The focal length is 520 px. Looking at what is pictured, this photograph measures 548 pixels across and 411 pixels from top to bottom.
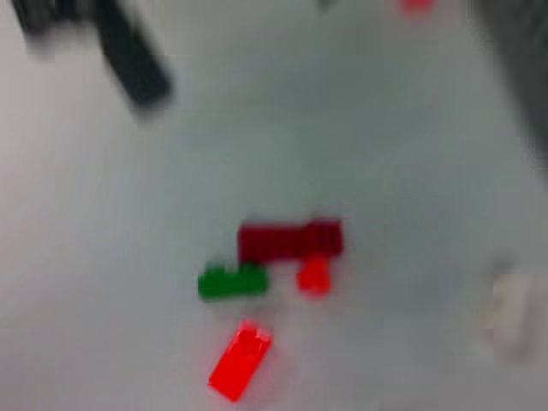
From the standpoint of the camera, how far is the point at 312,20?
10.43 inches

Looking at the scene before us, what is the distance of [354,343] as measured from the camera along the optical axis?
0.23 metres

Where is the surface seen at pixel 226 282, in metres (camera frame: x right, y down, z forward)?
(-0.022, 0.031, 0.220)

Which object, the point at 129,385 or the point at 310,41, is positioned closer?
the point at 129,385

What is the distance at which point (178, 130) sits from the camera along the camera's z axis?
0.25 metres

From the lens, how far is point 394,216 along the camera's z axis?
0.24 metres

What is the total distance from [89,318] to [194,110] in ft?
0.35

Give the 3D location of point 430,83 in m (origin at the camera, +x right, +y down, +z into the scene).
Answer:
(0.075, -0.062, 0.259)

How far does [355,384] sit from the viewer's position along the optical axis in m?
0.23

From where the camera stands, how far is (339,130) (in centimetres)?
25.3

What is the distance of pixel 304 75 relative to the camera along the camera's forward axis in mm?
259

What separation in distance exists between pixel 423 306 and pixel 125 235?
140 mm

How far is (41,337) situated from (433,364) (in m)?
0.17

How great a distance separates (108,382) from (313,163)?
0.14 m

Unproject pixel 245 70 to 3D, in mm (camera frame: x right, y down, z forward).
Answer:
(-17, -69, 259)

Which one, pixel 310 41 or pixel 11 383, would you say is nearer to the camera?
pixel 11 383

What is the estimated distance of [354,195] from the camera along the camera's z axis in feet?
0.81

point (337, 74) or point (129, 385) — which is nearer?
point (129, 385)

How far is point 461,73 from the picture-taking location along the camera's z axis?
260 millimetres

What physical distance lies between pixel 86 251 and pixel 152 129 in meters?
0.07

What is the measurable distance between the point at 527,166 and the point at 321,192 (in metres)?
0.10
